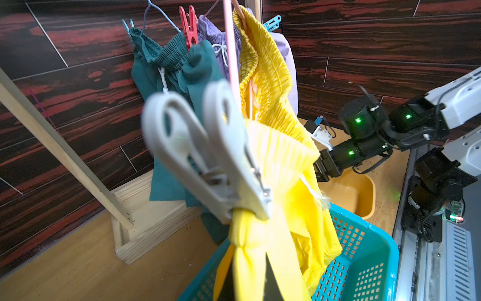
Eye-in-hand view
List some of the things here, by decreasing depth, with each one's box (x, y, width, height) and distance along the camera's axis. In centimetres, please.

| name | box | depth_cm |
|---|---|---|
| teal plastic basket | [178, 204, 221, 97] | 32.2 |
| red clothespin | [179, 6, 19, 44] | 26.2 |

